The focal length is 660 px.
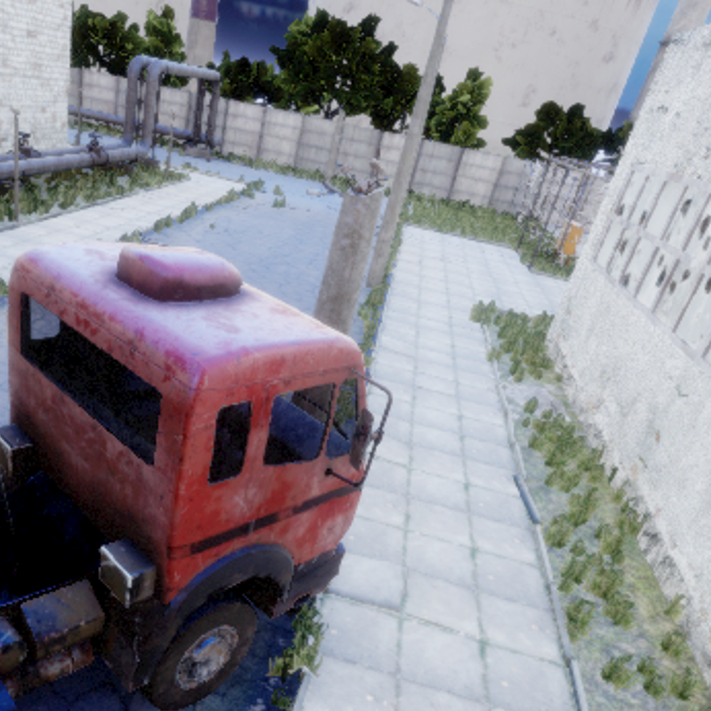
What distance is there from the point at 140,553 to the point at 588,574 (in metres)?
6.96

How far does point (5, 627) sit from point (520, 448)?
1100 cm

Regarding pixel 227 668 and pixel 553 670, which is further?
pixel 553 670

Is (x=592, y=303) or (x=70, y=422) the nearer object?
(x=70, y=422)

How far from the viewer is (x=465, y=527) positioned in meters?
10.4

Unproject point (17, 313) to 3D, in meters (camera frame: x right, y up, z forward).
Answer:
(-3.09, 0.39, 5.71)

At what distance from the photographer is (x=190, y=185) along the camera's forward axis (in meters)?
35.4

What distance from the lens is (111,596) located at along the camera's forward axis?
5.07 m

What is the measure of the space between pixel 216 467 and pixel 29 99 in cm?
3261

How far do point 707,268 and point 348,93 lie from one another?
42188mm

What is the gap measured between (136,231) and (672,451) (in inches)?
740

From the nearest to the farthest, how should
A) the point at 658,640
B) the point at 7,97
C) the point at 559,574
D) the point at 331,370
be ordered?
the point at 331,370 < the point at 658,640 < the point at 559,574 < the point at 7,97

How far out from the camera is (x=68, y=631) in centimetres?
468

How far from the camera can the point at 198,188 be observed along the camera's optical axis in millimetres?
35341

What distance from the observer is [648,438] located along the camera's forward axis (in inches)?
484

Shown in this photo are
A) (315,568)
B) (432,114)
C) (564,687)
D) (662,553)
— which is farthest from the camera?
(432,114)

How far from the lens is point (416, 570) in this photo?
8.96 m

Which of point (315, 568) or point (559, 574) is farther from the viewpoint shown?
point (559, 574)

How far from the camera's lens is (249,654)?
6.68 meters

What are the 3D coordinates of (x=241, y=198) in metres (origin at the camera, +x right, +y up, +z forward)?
(-6.13, 7.89, 35.14)

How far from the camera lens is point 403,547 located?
9388 mm

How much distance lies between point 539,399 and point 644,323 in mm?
2887

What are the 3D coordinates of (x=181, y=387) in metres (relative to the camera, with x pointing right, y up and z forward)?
(-1.18, -0.22, 4.30)
